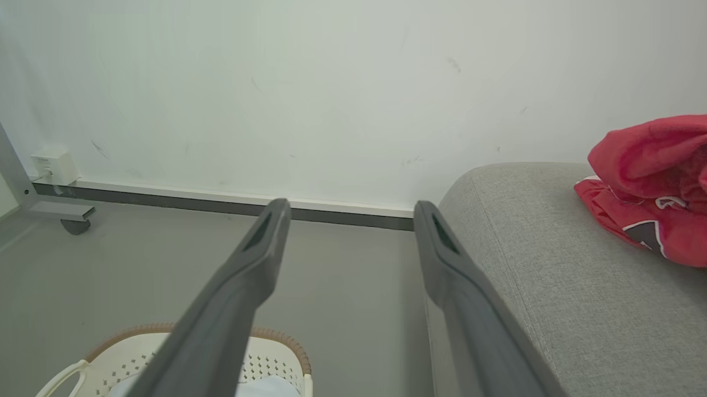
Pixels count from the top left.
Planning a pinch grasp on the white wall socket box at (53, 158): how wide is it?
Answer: 100 mm
